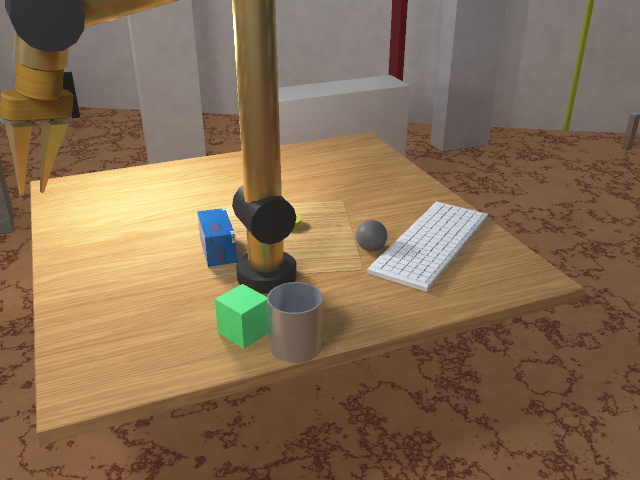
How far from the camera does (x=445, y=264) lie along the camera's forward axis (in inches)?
51.15

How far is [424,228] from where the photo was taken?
142.5 centimetres

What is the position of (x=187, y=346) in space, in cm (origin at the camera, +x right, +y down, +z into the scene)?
(-22.5, 18.1, 109.5)

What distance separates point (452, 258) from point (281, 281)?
363mm

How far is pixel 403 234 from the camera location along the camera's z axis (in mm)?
1408

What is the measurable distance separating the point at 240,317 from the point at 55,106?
42.6 cm

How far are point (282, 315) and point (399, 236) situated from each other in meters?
0.492

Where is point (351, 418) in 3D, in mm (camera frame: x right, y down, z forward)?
(88, 497, 1795)

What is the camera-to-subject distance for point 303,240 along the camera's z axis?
1.412m

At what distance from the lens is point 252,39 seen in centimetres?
102.0

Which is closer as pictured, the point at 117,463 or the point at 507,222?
the point at 117,463

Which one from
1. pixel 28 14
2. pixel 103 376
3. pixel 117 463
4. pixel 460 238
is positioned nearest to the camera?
pixel 28 14

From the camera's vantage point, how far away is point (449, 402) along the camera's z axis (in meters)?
1.849

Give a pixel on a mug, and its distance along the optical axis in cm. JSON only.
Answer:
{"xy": [295, 329], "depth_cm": 102.4}

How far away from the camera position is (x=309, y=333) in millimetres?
1036

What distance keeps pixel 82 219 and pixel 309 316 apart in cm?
74.0

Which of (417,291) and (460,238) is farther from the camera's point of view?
(460,238)

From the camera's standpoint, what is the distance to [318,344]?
106.5cm

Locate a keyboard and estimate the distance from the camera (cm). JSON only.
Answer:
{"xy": [428, 246], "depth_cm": 135.6}
